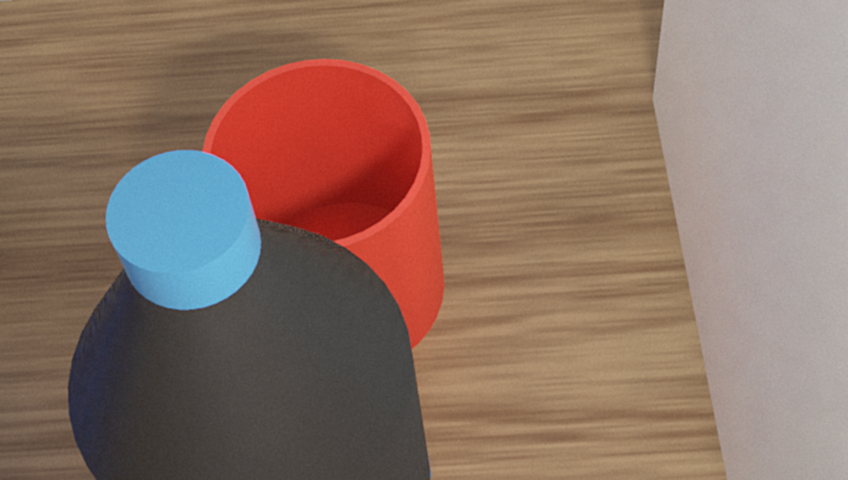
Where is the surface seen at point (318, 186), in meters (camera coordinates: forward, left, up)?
(0.660, 0.046, 0.023)

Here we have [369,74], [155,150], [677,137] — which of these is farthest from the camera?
[155,150]

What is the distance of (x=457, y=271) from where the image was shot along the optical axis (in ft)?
2.159

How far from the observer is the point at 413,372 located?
38.1 centimetres

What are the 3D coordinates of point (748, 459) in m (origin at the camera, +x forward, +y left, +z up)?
(0.553, -0.119, -0.081)

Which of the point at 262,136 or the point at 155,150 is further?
the point at 155,150

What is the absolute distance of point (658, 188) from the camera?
2.209ft

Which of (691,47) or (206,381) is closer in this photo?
(206,381)

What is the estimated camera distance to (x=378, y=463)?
0.366 metres

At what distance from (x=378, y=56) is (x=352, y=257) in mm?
345

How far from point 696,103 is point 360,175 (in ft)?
0.498

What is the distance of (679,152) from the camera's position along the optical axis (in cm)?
63.8

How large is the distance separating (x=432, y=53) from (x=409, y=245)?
17.2 cm

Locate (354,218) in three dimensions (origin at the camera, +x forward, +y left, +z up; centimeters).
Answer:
(67.0, 3.1, 1.0)

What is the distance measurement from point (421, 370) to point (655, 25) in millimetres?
211

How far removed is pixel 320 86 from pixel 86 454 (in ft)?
0.850

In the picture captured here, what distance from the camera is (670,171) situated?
0.667 metres

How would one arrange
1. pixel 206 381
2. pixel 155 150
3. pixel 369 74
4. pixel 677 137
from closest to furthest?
pixel 206 381 → pixel 369 74 → pixel 677 137 → pixel 155 150

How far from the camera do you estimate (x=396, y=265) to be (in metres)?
0.576

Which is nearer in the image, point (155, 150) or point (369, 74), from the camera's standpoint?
point (369, 74)

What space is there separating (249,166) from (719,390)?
210 millimetres

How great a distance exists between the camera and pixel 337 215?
672mm

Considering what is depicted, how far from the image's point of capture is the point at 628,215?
0.667 m
